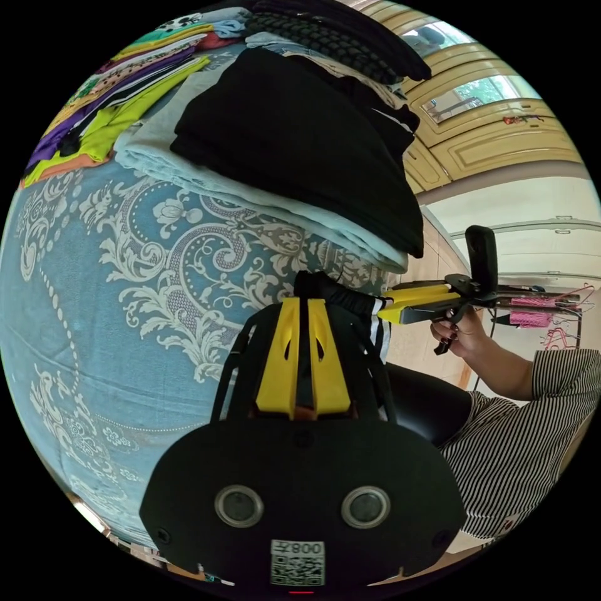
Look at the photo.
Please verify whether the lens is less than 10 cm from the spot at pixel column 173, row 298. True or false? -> False.
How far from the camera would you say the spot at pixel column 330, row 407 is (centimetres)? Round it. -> 6 cm.
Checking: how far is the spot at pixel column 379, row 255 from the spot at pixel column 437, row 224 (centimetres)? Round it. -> 209 cm.
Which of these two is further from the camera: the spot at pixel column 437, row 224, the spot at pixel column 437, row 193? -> The spot at pixel column 437, row 224.
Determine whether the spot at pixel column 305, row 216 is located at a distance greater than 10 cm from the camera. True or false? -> True.
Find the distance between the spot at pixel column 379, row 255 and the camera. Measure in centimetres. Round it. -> 31 cm.
